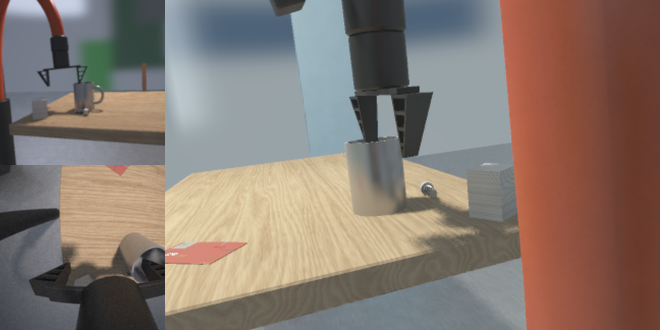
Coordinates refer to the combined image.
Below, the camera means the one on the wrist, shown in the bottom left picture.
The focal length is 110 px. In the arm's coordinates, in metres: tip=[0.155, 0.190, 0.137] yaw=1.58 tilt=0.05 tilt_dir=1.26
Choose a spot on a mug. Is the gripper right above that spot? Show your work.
Mug: at (137, 247)
Going straight down, the gripper lands at: (102, 246)
Gap right in the picture ≈ 0.051 m
Gap up in the picture ≈ 0.021 m
Picture right, in the arm's axes = (cos(yaw), sin(yaw)) = (cos(1.58), sin(1.58)) = (-0.009, 1.000)
Picture up, in the arm's axes = (-sin(yaw), cos(yaw)) = (-1.000, -0.009)
Move = gap right × picture right + gap up × picture up = 0.051 × (-0.009, 1.000) + 0.021 × (-1.000, -0.009) = (-0.021, 0.051) m
Target = tip + move = (0.155, 0.190) + (-0.021, 0.051) = (0.134, 0.241) m
Length of the move = √((-0.021)² + 0.051²) = 0.055 m
Lined up (within 0.02 m)? 0.055 ≥ 0.02, so no
